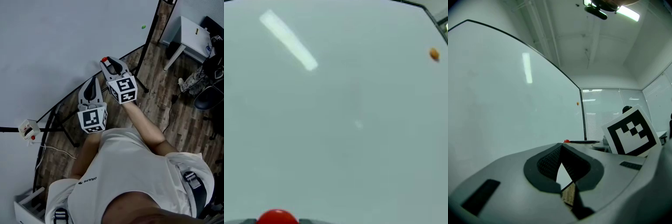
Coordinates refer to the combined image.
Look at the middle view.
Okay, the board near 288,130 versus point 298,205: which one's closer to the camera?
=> The nearer one is point 298,205.
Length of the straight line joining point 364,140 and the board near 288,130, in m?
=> approx 0.126m
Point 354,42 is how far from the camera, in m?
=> Looks like 0.368m.
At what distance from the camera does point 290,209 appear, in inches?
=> 7.8in, roughly.
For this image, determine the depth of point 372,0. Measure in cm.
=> I'd estimate 47.8cm.
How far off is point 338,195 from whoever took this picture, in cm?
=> Its depth is about 22.6cm.
